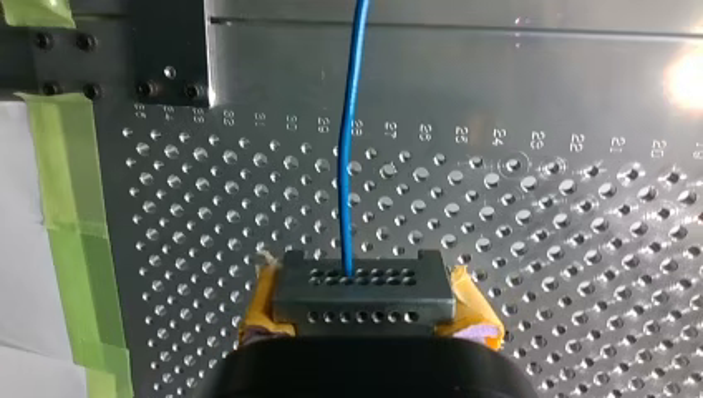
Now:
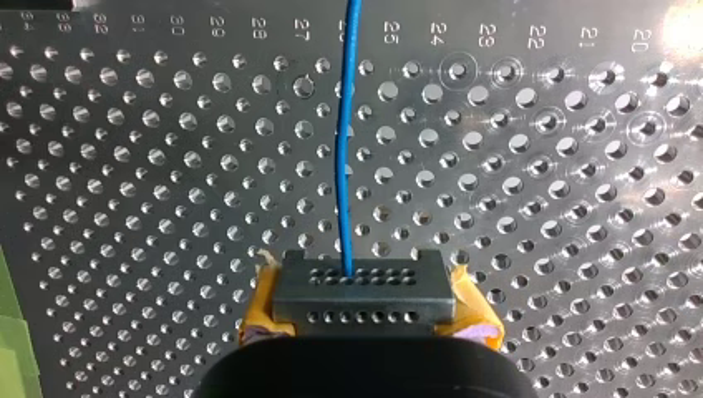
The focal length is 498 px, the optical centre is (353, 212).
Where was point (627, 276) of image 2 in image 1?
[619, 293]
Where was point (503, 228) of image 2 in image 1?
[517, 252]
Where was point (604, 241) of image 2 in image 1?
[600, 265]
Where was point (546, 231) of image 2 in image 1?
[552, 256]
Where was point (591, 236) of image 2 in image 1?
[589, 260]
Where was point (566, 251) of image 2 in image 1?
[568, 272]
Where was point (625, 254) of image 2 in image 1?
[617, 276]
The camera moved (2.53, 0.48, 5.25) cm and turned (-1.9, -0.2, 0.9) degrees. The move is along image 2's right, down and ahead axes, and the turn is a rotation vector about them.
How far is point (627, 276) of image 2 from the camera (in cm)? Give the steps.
Match in image 1: (619, 293)
Lens distortion: small
With the camera's turn undone = (619, 293) rotated by (1.9, 0.2, -0.9) degrees = (621, 272)
Disparity in x = 621 - 627 = -6 px, too small to triangulate
Depth ≈ 23.8 cm
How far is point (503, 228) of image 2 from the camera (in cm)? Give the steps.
Match in image 1: (517, 252)
Lens distortion: small
With the camera's turn undone = (517, 252) rotated by (1.9, 0.2, -0.9) degrees = (519, 233)
Disparity in x = 519 - 503 = 16 px
Pixels from centre = 519 - 353 = 166 px
Depth = (focal length * move right - pixels from centre * move ahead) / disparity = (498 * 2.53 - 166 * 5.25) / 16 = (1259.94 - 871.5) / 16 = 388.44 / 16 = 24.3 cm
